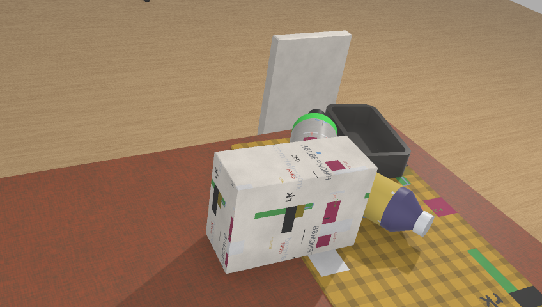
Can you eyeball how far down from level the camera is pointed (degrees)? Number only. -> 33
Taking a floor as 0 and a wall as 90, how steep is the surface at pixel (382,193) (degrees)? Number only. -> 37
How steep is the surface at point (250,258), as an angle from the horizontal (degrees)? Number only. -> 90
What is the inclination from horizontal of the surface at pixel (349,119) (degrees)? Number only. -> 90
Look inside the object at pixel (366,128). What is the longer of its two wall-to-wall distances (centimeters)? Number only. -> 13.5
